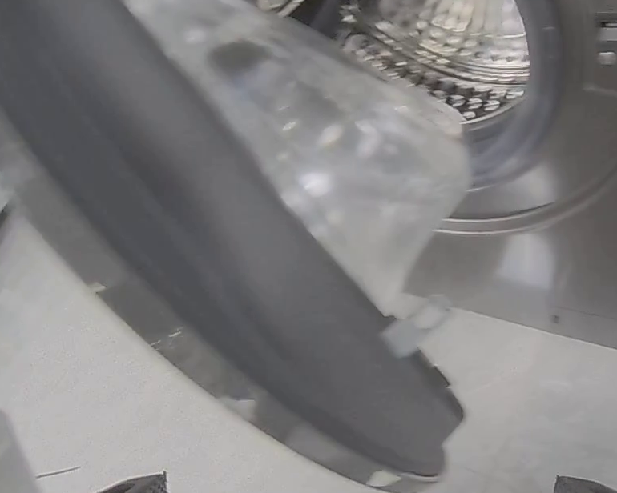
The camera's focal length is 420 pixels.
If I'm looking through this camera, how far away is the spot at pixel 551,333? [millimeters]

530

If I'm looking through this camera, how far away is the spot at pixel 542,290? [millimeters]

433

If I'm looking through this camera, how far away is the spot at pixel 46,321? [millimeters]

1514

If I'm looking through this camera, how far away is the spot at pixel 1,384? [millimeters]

1468

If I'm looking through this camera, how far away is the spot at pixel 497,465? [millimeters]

468

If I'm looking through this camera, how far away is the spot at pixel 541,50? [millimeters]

218

